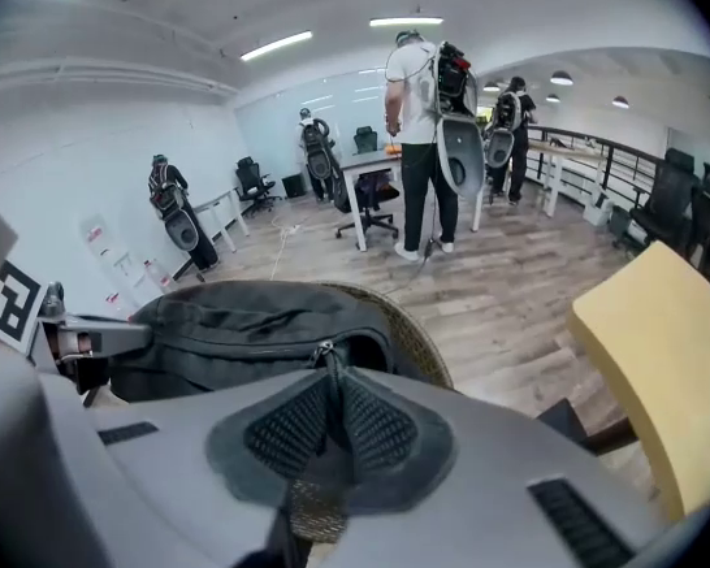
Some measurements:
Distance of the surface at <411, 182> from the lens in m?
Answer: 1.18 meters
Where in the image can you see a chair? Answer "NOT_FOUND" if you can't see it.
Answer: <421, 343>
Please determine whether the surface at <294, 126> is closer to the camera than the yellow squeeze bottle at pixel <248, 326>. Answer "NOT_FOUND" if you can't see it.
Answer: NOT_FOUND
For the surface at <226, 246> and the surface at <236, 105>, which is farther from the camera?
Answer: The surface at <236, 105>
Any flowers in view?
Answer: Nope
